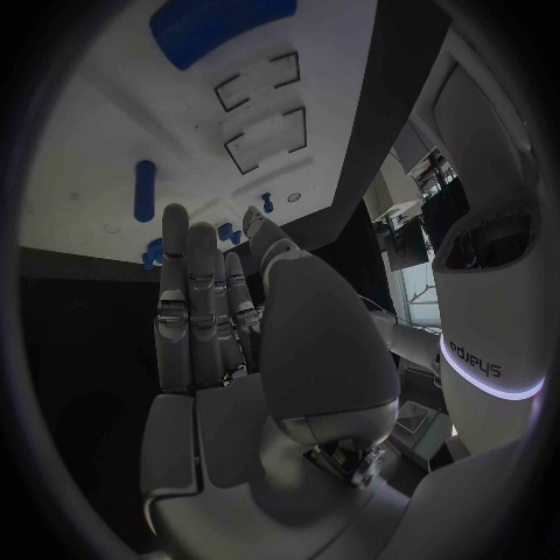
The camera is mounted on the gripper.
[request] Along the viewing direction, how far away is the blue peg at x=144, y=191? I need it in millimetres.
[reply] The depth is 85 millimetres.
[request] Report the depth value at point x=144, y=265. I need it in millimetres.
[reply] Point x=144, y=265 sits about 255 millimetres away.
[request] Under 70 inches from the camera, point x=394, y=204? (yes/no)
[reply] Yes
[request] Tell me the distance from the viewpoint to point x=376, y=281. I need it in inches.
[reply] I'd say 51.6 inches.
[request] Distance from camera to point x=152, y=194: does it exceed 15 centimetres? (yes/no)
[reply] No
